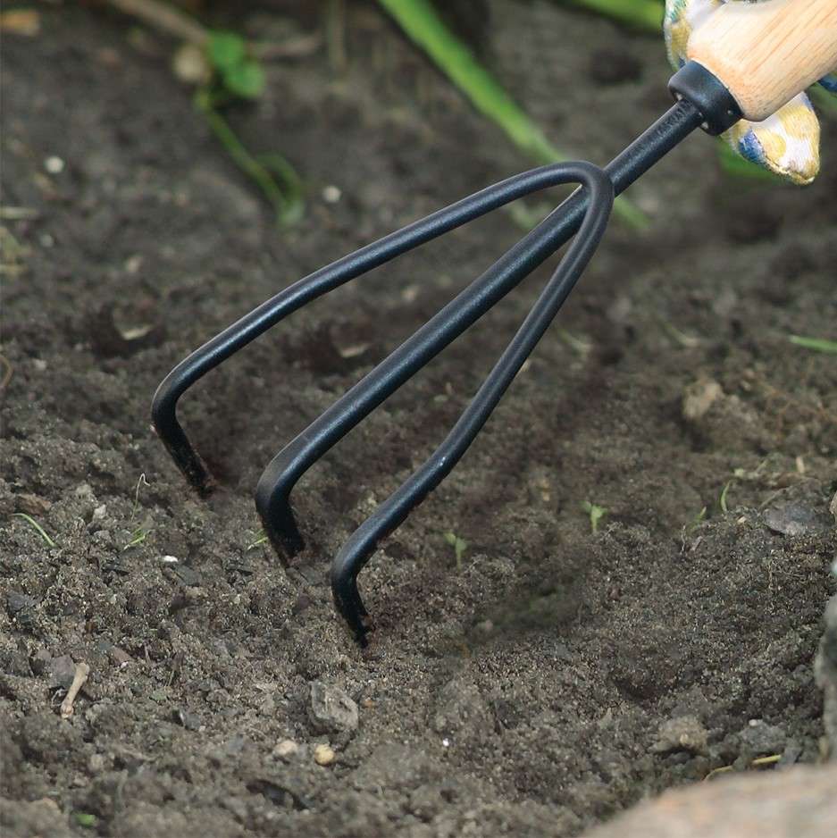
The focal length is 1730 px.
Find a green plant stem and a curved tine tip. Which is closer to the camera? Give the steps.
Green plant stem: at (255, 167), depth ≈ 76.5 cm
Curved tine tip: at (179, 443), depth ≈ 56.7 cm
Comparison: 56.7 < 76.5
Answer: curved tine tip
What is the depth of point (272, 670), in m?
0.537
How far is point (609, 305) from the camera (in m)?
0.709
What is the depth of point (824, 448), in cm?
60.8
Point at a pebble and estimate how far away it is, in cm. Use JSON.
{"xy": [795, 519], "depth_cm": 56.3}
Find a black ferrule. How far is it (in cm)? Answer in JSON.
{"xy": [706, 96], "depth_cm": 51.7}
